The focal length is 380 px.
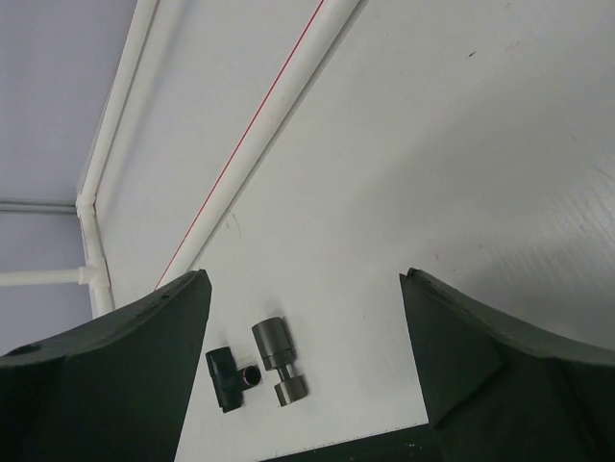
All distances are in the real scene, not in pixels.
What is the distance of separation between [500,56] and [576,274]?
0.12m

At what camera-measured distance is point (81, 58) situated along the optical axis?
67.9cm

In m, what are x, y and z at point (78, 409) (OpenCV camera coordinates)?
(-0.041, 0.031, 0.066)

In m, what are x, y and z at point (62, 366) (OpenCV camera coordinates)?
(-0.042, 0.022, 0.063)

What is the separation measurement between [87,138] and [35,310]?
0.40 m

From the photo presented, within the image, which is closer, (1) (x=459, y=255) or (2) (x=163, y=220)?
(1) (x=459, y=255)

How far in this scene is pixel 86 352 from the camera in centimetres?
7.1

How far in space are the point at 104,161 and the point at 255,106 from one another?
1.642ft

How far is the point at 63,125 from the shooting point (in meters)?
0.78

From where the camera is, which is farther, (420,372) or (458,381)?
(420,372)

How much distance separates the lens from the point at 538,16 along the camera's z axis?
188mm

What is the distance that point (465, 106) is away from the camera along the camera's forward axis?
0.21 m

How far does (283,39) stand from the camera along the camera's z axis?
0.34m

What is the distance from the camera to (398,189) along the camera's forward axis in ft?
0.81

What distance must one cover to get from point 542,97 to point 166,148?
463mm

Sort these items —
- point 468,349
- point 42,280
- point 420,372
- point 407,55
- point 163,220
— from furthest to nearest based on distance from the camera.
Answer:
1. point 42,280
2. point 163,220
3. point 407,55
4. point 420,372
5. point 468,349

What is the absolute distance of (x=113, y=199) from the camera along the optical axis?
689 millimetres
